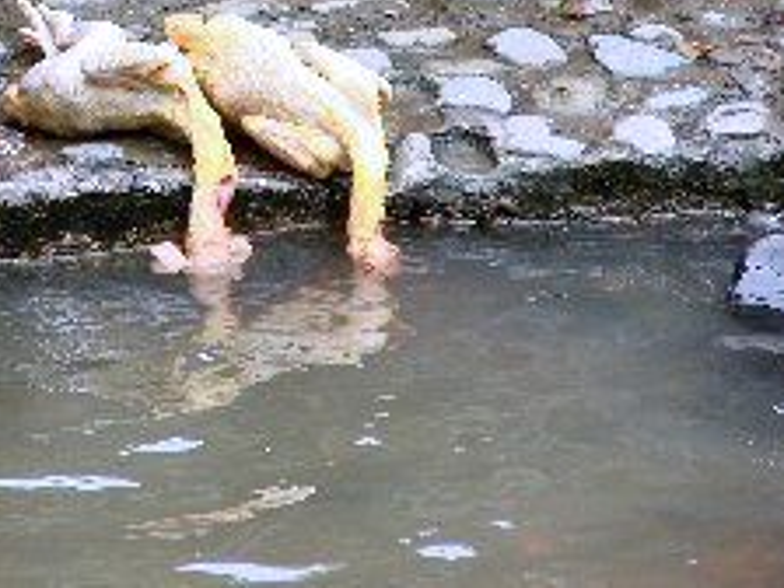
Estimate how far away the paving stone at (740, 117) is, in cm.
903.3
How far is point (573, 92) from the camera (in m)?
9.18
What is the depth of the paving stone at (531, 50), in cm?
950.5
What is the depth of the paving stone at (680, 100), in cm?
915.3
